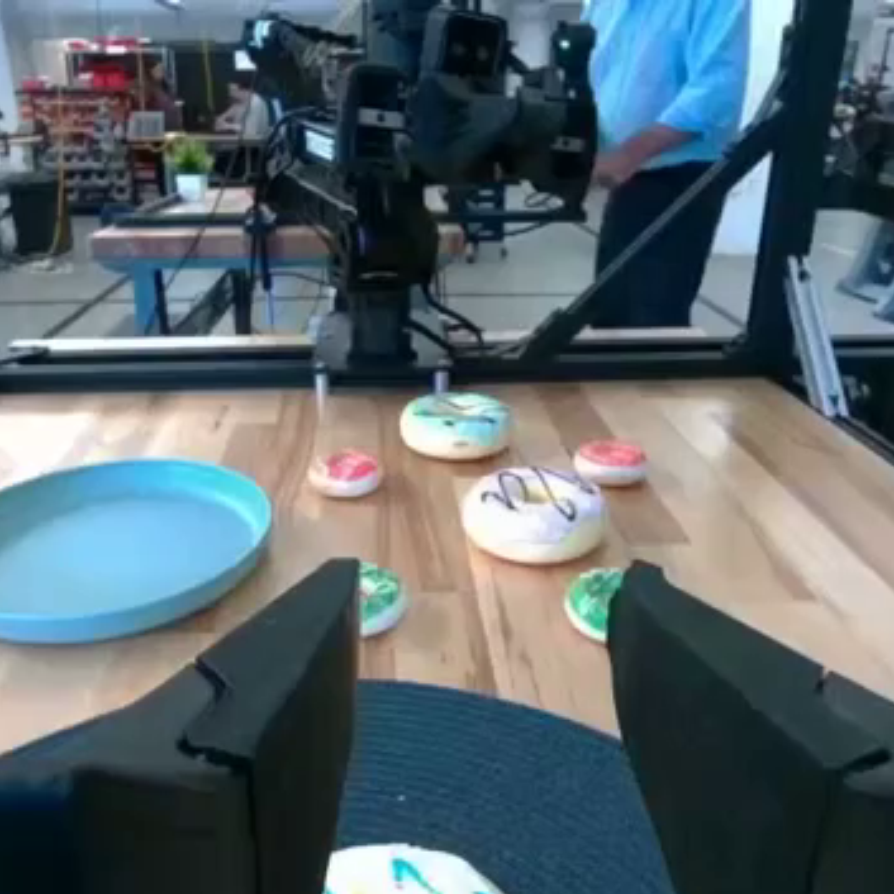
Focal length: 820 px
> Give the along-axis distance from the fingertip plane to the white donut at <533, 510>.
Still 33.1cm.
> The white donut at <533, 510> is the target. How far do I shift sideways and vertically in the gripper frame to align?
Shift 5.1cm to the right and 12.8cm down.
